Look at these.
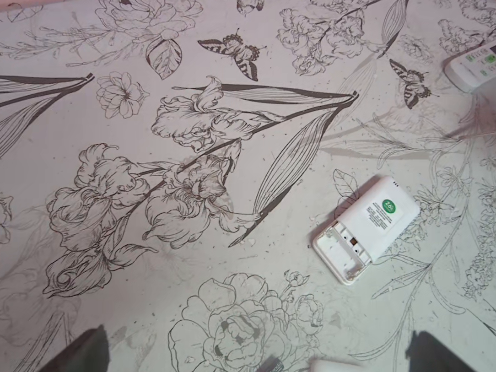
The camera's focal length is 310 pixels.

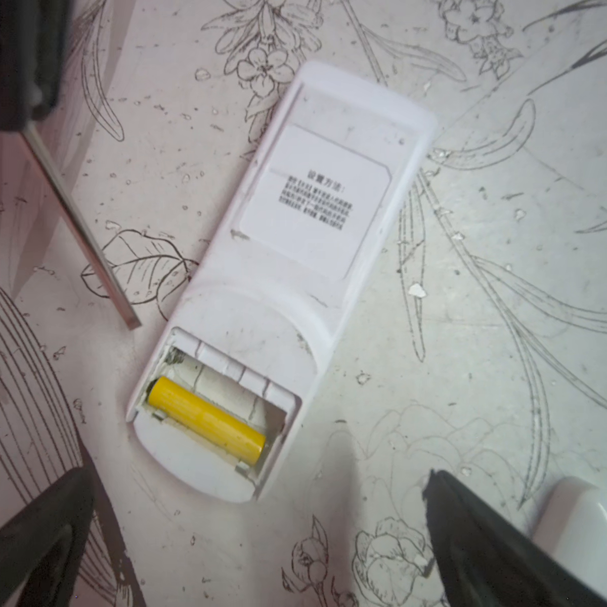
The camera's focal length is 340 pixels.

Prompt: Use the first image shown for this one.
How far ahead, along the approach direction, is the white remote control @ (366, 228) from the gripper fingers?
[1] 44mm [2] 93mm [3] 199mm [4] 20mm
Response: 3

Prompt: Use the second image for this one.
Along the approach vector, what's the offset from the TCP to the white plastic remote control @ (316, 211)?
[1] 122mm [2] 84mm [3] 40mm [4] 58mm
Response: 4

